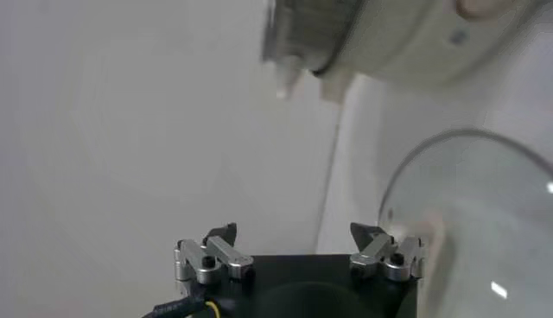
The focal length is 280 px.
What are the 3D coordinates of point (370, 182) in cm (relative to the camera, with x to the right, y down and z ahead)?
(15.7, 3.6, 48.8)

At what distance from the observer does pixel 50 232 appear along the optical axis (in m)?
0.679

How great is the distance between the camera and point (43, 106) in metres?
0.618

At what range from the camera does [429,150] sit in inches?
13.62

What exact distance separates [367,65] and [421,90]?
128 millimetres

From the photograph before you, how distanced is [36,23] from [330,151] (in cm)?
69.2

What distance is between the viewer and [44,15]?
0.583 m

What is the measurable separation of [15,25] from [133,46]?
0.750 feet

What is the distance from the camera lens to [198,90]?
0.646 meters

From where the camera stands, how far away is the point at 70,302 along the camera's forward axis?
72.0 centimetres

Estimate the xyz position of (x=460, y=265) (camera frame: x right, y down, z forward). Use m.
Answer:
(0.180, 0.103, 0.278)

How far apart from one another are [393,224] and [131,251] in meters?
0.630

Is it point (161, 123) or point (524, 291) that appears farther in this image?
point (161, 123)

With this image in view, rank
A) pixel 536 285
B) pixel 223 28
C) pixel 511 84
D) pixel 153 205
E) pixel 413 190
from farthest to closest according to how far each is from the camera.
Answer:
1. pixel 153 205
2. pixel 223 28
3. pixel 413 190
4. pixel 511 84
5. pixel 536 285

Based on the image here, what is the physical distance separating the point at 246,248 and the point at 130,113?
427 mm

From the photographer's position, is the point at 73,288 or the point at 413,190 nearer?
the point at 413,190

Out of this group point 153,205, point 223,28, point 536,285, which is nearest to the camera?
point 536,285

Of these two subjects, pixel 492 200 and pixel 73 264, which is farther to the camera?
pixel 73 264

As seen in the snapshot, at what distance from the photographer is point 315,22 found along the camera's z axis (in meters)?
0.246

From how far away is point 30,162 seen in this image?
2.094ft

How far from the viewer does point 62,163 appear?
0.649 metres

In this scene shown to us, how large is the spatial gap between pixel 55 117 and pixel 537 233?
82.2 centimetres

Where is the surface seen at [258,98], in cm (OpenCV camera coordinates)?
(-4.8, -14.8, 66.3)
